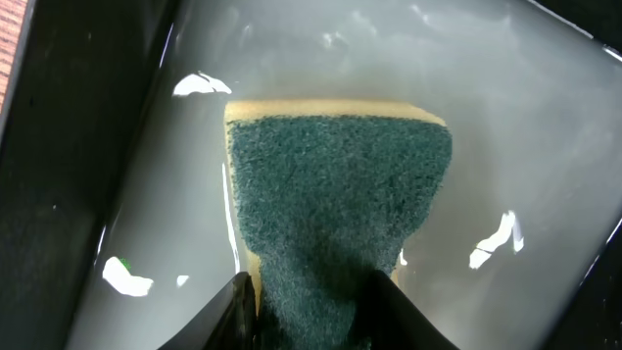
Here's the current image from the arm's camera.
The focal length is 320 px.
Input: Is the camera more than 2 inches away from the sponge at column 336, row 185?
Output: Yes
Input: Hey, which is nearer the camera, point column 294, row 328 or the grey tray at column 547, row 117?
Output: In the depth comparison of point column 294, row 328 and the grey tray at column 547, row 117, the closer one is point column 294, row 328.
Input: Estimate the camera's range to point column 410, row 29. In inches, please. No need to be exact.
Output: Point column 410, row 29 lies at roughly 4 inches from the camera.
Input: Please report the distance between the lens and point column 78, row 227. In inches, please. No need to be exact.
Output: The range from the camera to point column 78, row 227 is 3 inches.
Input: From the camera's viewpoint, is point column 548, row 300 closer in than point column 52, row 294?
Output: No
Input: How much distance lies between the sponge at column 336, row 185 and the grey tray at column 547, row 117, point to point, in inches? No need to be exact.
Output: As the crow flies, the sponge at column 336, row 185 to the grey tray at column 547, row 117 is 3 inches.
